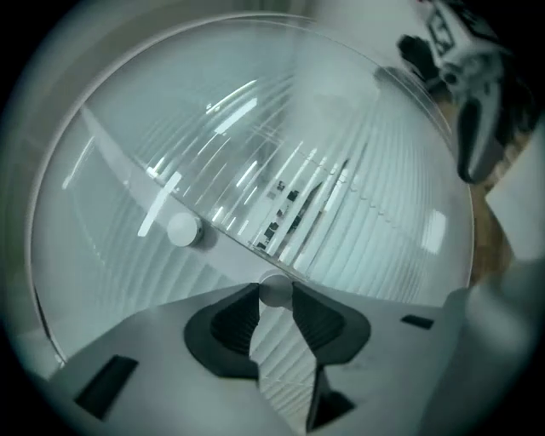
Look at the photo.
### the camera and the small round knob @ (273, 289) more than 5 cm apart? True or false?
true

### what is distance of pixel (215, 166) to the camera
Tell me briefly.
Looking through the camera, pixel (215, 166) is about 17.1 cm away.

### Tell me if pixel (259, 337) is beyond 25 cm from the camera. True or false?
false

